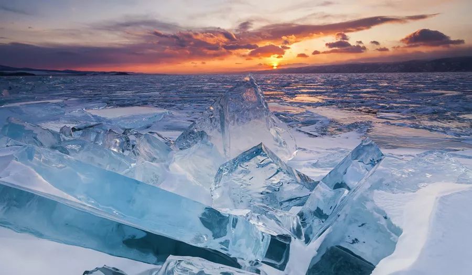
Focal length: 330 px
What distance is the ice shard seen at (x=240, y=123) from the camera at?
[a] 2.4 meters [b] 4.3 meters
[a]

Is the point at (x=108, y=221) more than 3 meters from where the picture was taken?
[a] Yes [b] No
[b]

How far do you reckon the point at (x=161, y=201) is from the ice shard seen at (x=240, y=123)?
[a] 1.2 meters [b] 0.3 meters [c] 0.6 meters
[a]

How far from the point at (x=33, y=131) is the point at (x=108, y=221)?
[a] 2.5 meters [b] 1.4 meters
[b]

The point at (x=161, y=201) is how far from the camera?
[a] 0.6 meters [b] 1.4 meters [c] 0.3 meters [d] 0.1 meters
[b]

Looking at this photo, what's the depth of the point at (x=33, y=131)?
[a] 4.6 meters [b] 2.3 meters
[b]

